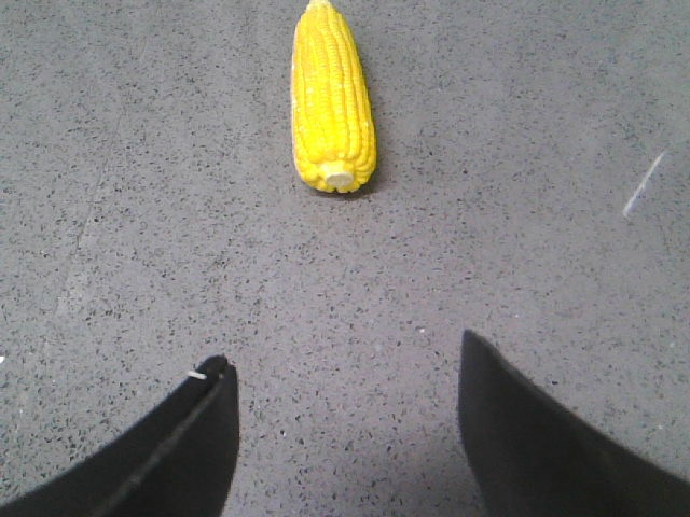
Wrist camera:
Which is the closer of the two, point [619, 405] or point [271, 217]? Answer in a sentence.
That would be point [619, 405].
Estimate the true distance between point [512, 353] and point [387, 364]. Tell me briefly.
Just about 67 mm.
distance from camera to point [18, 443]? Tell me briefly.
Maybe 253 mm.
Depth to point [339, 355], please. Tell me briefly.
Maybe 280 mm.
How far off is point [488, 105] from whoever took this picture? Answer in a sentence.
That's 389 mm.
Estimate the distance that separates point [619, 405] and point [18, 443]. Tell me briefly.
About 292 mm.
